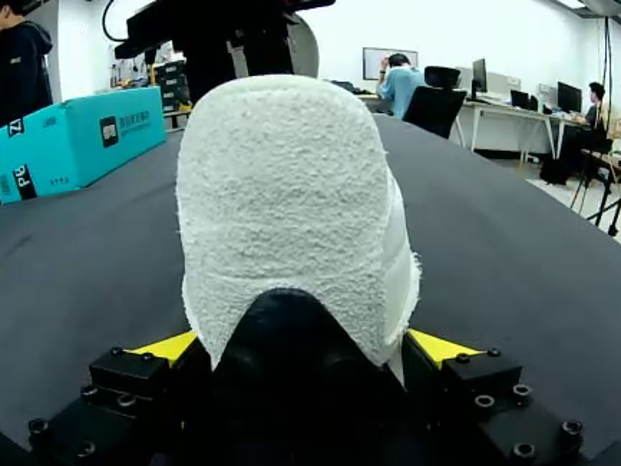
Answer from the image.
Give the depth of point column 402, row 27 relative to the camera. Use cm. 262.1
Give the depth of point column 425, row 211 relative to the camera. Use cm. 26.7
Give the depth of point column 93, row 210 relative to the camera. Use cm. 31.2
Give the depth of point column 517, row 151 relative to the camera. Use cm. 327.0
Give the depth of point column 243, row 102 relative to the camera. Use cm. 6.8
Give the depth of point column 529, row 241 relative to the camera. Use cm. 20.9
